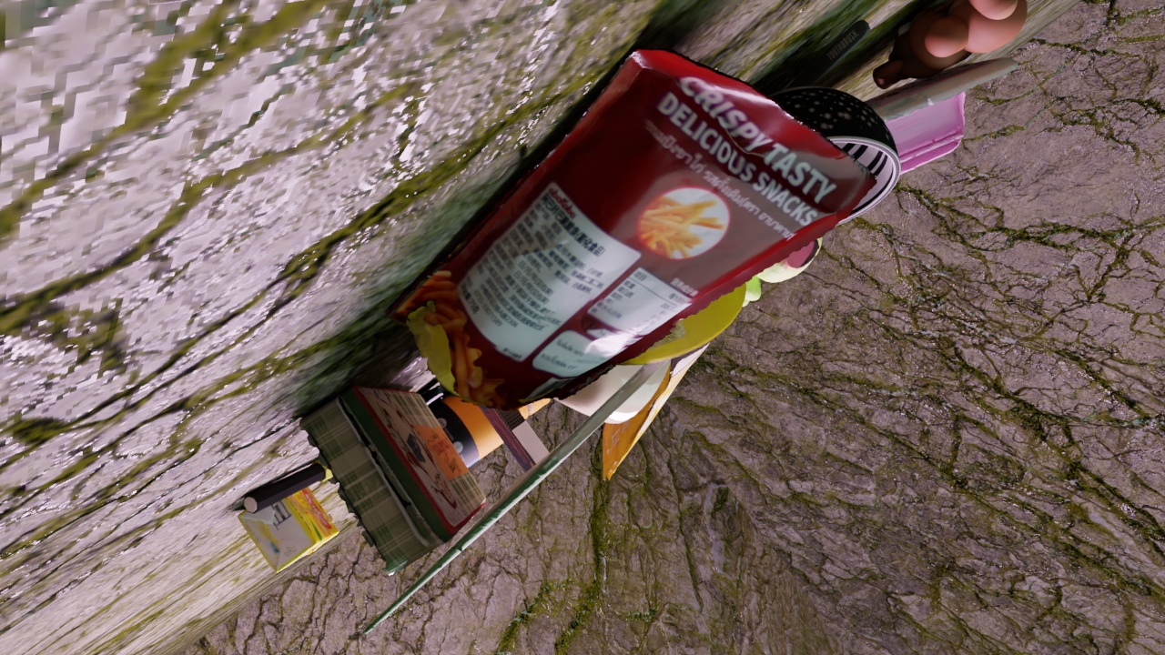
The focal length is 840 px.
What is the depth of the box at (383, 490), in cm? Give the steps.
Opposite edges: (348, 390), (441, 544)
Physical size ≈ 12.8 cm
Size in pixels = √((441 - 348)² + (544 - 390)²) = 180 px
Distance from the camera = focal length × physical size / size in pixels = 840 × 12.8 / 180 = 59.7 cm
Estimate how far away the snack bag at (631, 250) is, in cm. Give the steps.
Opposite edges: (761, 92), (470, 401)
Physical size ≈ 19.5 cm
Size in pixels = √((761 - 470)² + (401 - 92)²) = 424 px
Distance from the camera = focal length × physical size / size in pixels = 840 × 19.5 / 424 = 38.6 cm
